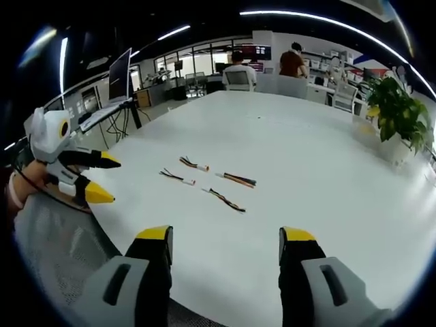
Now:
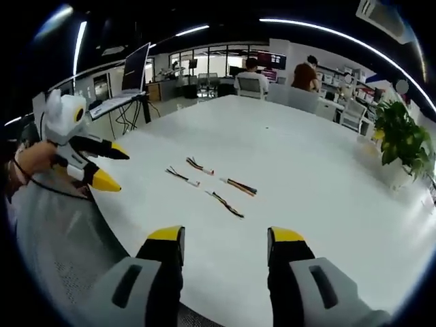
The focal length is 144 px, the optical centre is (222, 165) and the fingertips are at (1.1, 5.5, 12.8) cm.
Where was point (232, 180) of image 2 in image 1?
[229, 174]
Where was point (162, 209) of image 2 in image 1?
[159, 213]
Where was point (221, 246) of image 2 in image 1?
[224, 244]
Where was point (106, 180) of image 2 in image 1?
[98, 192]
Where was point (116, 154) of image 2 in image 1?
[107, 163]
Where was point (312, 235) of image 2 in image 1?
[314, 223]
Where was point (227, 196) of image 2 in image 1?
[225, 191]
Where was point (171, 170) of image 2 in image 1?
[165, 172]
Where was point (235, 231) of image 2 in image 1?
[236, 227]
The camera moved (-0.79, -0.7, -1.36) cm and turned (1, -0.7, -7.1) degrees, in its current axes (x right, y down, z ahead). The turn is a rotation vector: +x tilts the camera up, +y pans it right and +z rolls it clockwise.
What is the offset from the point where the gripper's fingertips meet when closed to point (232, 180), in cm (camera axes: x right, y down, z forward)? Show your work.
In image 1: (229, 174)
Lens distortion: small
With the camera's turn undone = (229, 174) rotated by (-1, 0.7, 7.1) degrees = (229, 177)
Disparity in x = 229 − 232 = -3 px, too small to triangulate
Estimated depth ≈ 30.9 cm
Right of the camera = (x − centre x) × depth ÷ focal length = (232 − 222) × 30.9 ÷ 144 = 2.1 cm
Down from the camera = (y − centre y) × depth ÷ focal length = (180 − 165) × 30.9 ÷ 144 = 3.2 cm
Offset = (right, down, depth) − fingertips = (2.1, 3.2, 30.9) − (1.1, 5.5, 12.8) = (1.0, -2.3, 18.1) cm
Between the fingers? no
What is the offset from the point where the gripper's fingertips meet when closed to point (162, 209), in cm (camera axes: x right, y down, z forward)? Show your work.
In image 1: (159, 213)
Lens distortion: too large to triangulate
Estimated depth ≈ 24.5 cm
Right of the camera ≈ -11.4 cm
Down from the camera ≈ 8.3 cm
Offset = (right, down, depth) − fingertips = (-11.4, 8.3, 24.5) − (1.1, 5.5, 12.8) = (-12.5, 2.8, 11.7) cm
Between the fingers? no
